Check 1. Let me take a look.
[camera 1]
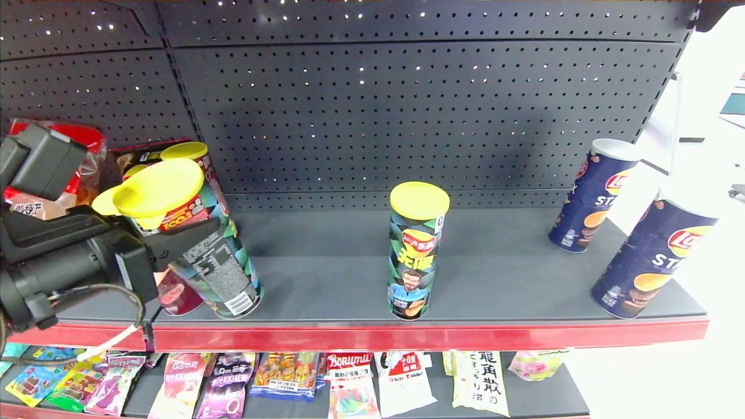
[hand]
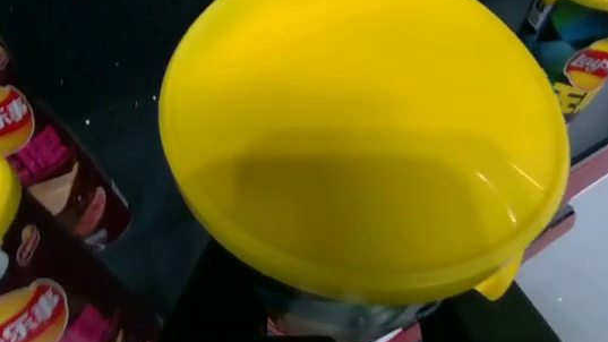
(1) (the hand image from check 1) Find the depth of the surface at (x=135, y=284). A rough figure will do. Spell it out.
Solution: Three hundred twenty-five millimetres
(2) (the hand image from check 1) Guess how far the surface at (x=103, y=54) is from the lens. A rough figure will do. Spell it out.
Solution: Three hundred seventy-seven millimetres
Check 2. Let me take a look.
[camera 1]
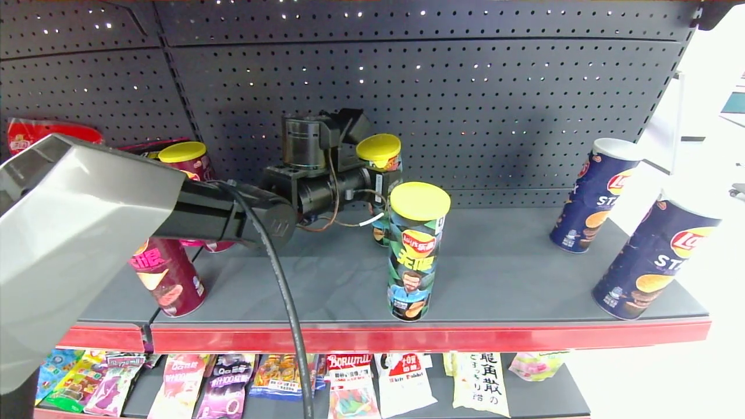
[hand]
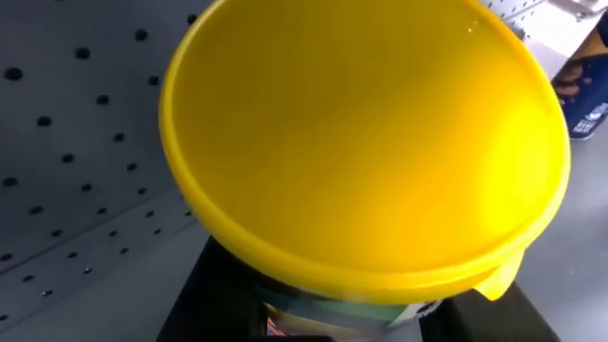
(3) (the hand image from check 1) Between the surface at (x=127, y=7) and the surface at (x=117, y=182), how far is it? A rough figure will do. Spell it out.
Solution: One hundred seventy-nine millimetres
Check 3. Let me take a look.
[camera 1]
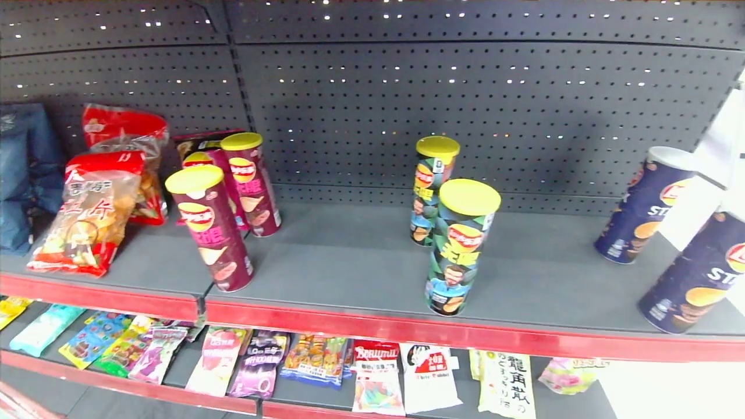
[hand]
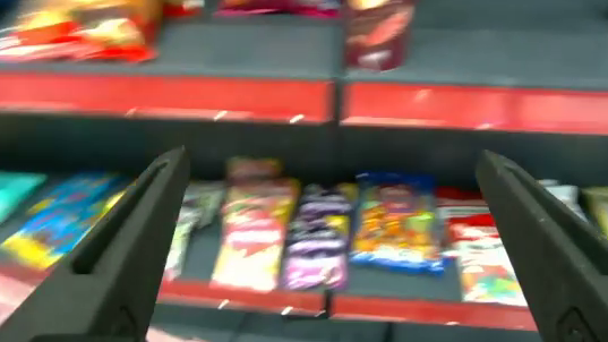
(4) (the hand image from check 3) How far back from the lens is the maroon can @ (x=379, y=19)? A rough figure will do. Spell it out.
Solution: Three hundred forty-six millimetres
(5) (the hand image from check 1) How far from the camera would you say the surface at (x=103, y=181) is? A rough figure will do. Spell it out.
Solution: Three hundred twenty-six millimetres
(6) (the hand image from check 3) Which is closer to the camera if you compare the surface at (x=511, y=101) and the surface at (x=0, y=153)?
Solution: The surface at (x=511, y=101)
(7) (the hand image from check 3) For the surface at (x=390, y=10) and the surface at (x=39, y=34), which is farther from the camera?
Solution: The surface at (x=39, y=34)
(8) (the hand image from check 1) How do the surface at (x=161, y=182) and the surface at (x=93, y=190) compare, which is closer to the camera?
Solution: The surface at (x=93, y=190)
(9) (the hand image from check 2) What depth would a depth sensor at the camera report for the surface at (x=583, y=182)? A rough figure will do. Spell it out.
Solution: Three hundred fifty-five millimetres
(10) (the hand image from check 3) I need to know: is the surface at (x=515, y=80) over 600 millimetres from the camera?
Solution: No
